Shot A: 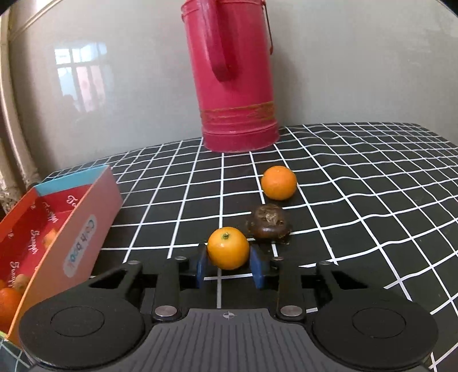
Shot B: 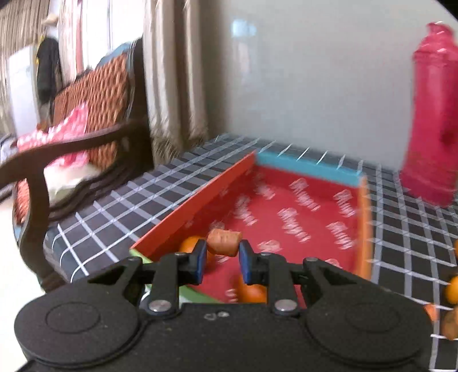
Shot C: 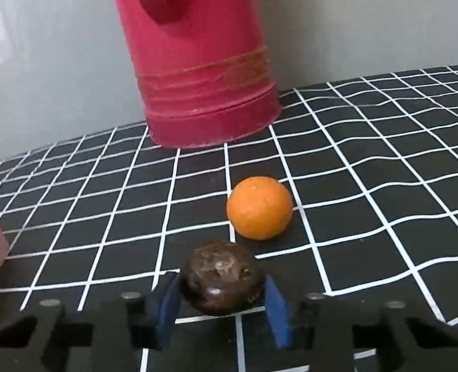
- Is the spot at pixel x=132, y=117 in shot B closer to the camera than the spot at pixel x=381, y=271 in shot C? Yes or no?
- no
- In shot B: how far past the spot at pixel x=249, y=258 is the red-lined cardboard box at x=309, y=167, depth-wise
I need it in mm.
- 166 mm
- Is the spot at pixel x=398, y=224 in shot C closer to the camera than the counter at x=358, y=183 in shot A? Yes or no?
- yes
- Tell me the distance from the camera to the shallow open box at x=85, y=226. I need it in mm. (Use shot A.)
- 169 mm
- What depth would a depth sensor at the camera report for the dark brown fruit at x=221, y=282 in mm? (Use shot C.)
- 137 mm
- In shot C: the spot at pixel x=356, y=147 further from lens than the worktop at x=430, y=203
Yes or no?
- yes
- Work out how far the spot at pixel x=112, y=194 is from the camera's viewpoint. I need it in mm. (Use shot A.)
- 233 mm
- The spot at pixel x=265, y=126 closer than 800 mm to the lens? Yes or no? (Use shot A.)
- yes
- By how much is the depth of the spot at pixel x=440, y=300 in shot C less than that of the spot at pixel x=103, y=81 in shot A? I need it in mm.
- 246 mm
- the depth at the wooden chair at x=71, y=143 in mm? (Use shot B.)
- 455 mm
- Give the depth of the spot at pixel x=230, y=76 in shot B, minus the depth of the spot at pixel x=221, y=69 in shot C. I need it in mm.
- 233 mm
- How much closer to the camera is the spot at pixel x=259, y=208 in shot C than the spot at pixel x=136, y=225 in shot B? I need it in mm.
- 64 mm
